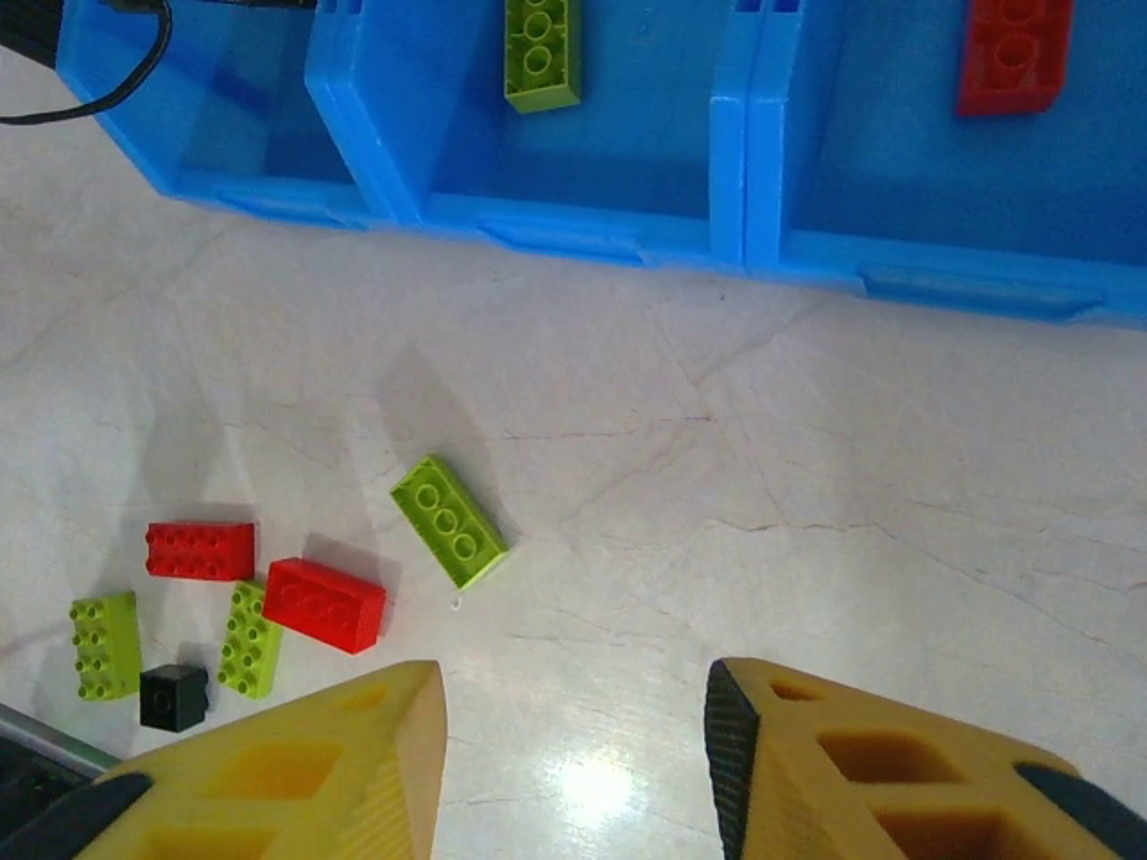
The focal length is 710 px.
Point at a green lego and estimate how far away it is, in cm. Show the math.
Pixel: (543, 27)
Opposite edges: (506, 56), (579, 56)
Size in pixels = 579 − 506 = 73 px
True size ≈ 3.5 cm
Depth = focal length × true size ÷ size in pixels = 710 × 3.5 ÷ 73 = 34.0 cm
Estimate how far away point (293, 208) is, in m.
0.34
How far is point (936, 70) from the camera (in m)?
0.28
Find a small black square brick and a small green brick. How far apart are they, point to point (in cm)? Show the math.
Small black square brick: pixel (172, 690), depth ≈ 40.4 cm
Small green brick: pixel (248, 658), depth ≈ 40.0 cm
Offset in the image plane ≈ 5.0 cm
Depth offset = 40.4 − 40.0 = 0.4 cm
Straight-line distance = √(offset in the image plane² + depth offset²) = √(5.0² + 0.4²) = 5.0 cm
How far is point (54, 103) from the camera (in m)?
0.47
